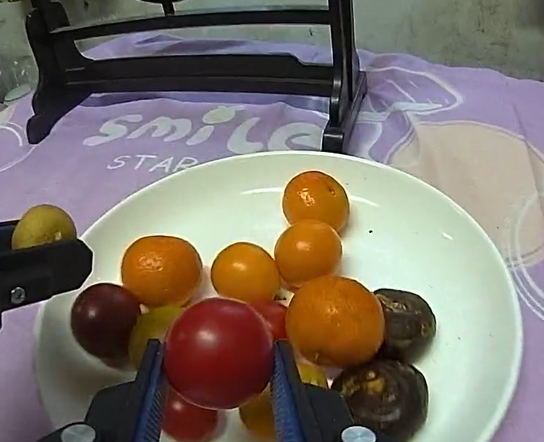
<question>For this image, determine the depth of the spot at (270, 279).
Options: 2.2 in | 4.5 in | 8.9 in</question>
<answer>8.9 in</answer>
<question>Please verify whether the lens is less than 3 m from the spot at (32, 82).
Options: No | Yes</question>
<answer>Yes</answer>
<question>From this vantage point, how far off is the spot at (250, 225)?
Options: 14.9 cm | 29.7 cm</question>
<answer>29.7 cm</answer>
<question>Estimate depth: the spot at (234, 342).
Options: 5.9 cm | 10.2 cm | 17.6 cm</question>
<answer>10.2 cm</answer>
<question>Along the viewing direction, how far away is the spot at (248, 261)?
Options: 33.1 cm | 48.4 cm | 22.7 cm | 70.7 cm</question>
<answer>22.7 cm</answer>
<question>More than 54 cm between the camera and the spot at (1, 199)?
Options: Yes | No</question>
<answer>No</answer>
